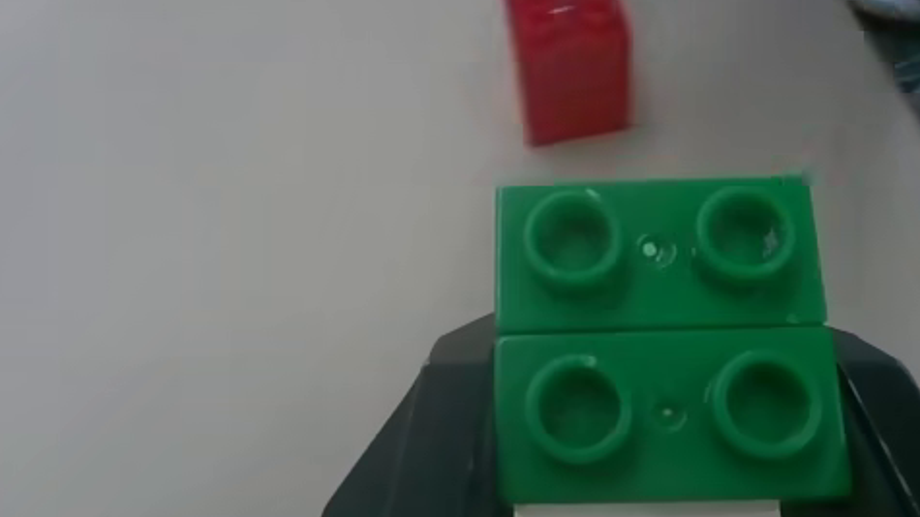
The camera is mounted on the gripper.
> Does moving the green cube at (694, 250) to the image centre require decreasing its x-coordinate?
yes
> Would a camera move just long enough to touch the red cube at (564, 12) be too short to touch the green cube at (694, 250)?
no
